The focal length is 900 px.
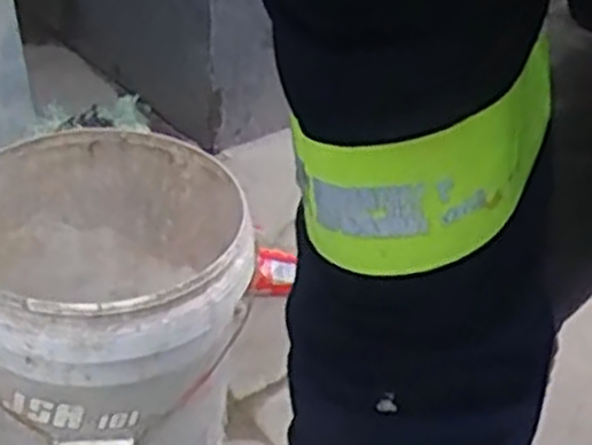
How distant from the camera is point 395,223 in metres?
0.303

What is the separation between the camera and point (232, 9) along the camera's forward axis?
1.593 metres

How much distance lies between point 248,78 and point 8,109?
0.555 metres

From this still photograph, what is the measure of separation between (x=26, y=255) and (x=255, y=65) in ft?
2.513

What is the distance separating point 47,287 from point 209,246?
21.9 centimetres

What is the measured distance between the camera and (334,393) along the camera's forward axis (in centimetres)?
34.2

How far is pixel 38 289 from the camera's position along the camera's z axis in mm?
1064

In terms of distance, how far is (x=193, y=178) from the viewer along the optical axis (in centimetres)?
101.1

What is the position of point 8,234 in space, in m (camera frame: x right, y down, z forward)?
(-0.332, 0.014, 1.014)

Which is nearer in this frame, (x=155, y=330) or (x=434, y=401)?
(x=434, y=401)

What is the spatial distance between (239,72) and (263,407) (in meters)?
0.709

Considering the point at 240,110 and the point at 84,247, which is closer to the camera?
the point at 84,247

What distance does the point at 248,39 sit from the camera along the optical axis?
1648mm

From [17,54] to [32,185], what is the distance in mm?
322

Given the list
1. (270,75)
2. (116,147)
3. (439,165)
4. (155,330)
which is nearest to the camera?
(439,165)

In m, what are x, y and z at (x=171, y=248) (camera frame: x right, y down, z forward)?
(-0.149, 0.031, 1.069)

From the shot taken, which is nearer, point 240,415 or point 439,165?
point 439,165

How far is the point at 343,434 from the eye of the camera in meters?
0.337

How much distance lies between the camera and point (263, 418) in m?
1.192

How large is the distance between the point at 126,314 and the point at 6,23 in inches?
24.76

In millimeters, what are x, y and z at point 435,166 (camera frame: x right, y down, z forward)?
(45, -18, 297)

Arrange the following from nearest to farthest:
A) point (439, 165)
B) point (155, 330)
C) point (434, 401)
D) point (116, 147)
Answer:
point (439, 165)
point (434, 401)
point (155, 330)
point (116, 147)

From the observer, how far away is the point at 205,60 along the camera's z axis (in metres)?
1.629
